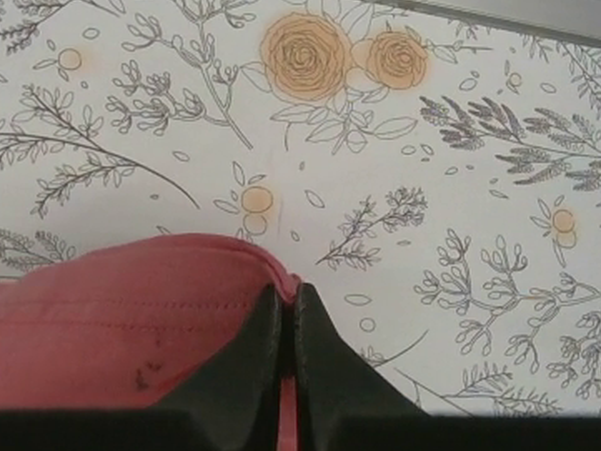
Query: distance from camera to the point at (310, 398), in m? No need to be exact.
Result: 0.08 meters
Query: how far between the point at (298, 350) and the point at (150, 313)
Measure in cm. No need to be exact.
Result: 7 centimeters
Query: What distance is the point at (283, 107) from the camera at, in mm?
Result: 276 millimeters
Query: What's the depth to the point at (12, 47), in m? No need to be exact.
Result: 0.26 meters
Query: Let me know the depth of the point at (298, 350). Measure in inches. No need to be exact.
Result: 4 inches
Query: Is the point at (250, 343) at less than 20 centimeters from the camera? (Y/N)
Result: Y
